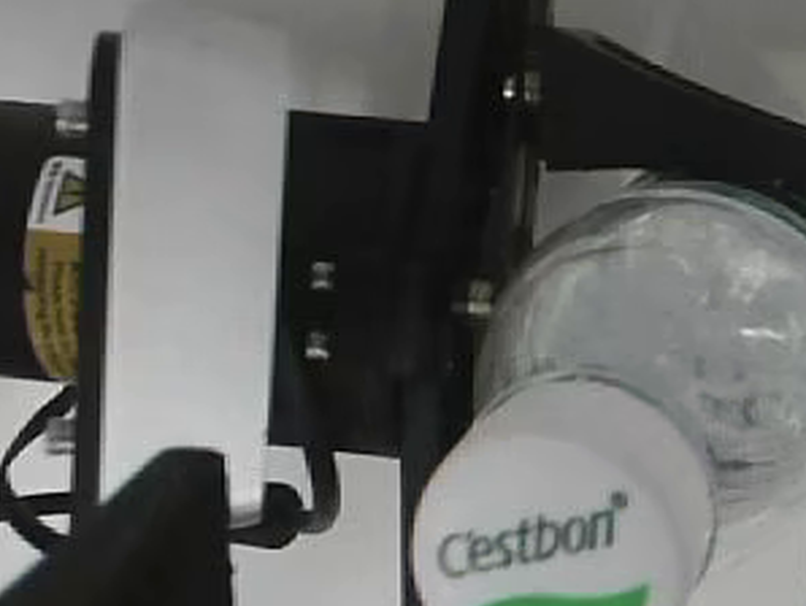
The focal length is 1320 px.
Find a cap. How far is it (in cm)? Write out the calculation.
Pixel: (566, 520)
Edges: (435, 476), (687, 595)
Span in the image = √((687 - 435)² + (595 - 476)²) = 279 px
Actual span ≈ 2.9 cm
Depth = focal length × actual span / span in the image = 1320 × 2.9 / 279 = 13.7 cm
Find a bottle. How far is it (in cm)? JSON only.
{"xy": [674, 363], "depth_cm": 18.5}
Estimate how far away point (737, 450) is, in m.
0.182
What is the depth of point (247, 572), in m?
0.363
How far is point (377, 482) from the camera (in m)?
0.343
